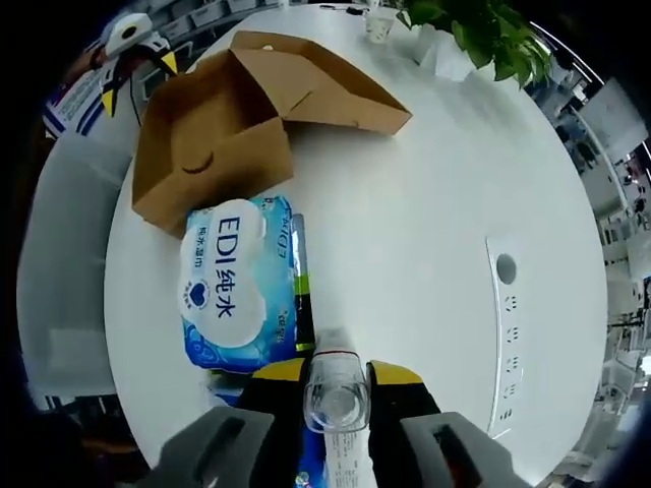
the blue wipes pack located at (x=236, y=285) z-depth = 13.3cm
farther from lens, the spot at pixel (x=202, y=268) or the spot at pixel (x=323, y=231) = the spot at pixel (x=323, y=231)
the desk located at (x=427, y=183) z distance from camera = 23.3cm
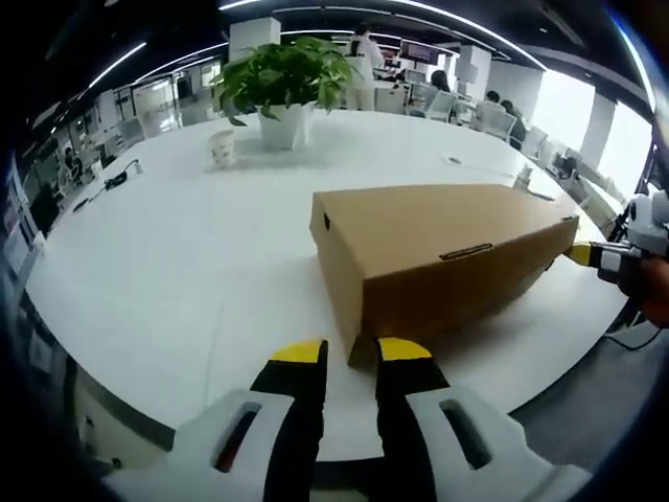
the paper cup located at (x=222, y=146) z-depth = 41.7cm
farther from lens, the spot at pixel (x=520, y=134) or the white desk located at (x=167, y=272) = the spot at pixel (x=520, y=134)
the spot at pixel (x=235, y=289) z distance from camera = 23.6cm
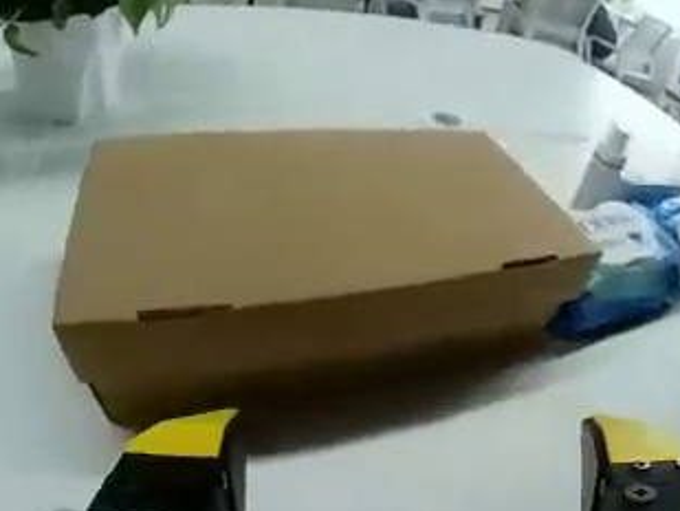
the white pot located at (x=67, y=73) z-depth = 41.6cm
farther from lens, the spot at pixel (x=524, y=192) or the small white pump bottle located at (x=606, y=161) = the small white pump bottle located at (x=606, y=161)
the flat brown cardboard shoe box located at (x=309, y=252) z distance from camera = 21.8cm
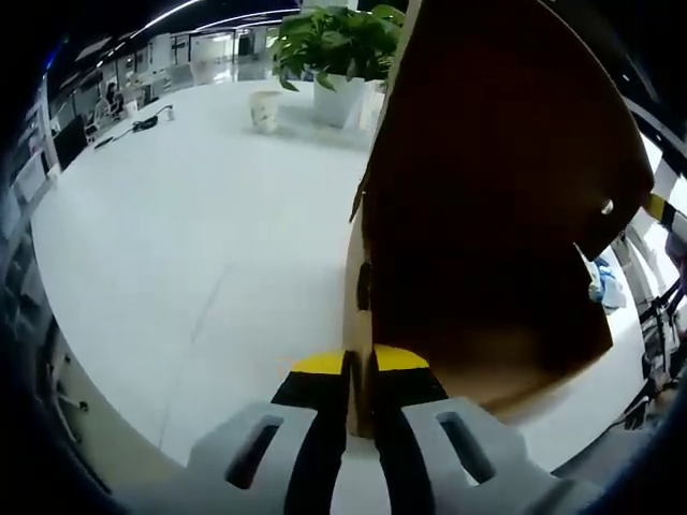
the small cup located at (x=263, y=107) z-depth = 35.9cm
farther from lens, the white table located at (x=193, y=247) or the spot at pixel (x=291, y=399) = the white table located at (x=193, y=247)
the spot at pixel (x=283, y=152) z distance from camera = 35.6cm
